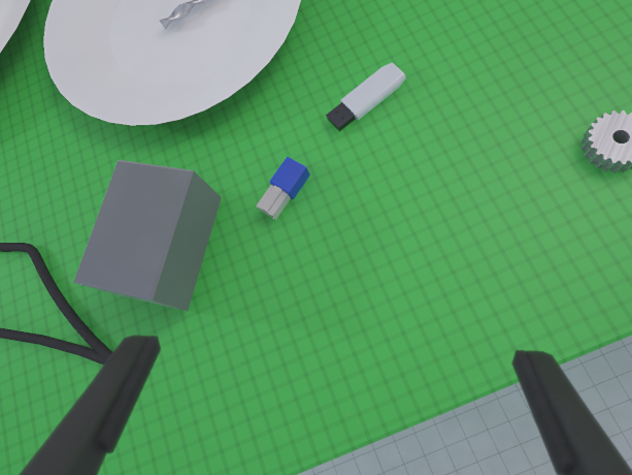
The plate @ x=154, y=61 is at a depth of 30.1 cm.
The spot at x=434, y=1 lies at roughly 27.8 cm from the camera.
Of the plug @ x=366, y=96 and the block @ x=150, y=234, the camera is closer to the block.
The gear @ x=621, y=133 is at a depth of 22.6 cm.
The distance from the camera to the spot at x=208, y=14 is 30.4 cm.
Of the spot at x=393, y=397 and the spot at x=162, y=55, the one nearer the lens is the spot at x=393, y=397.
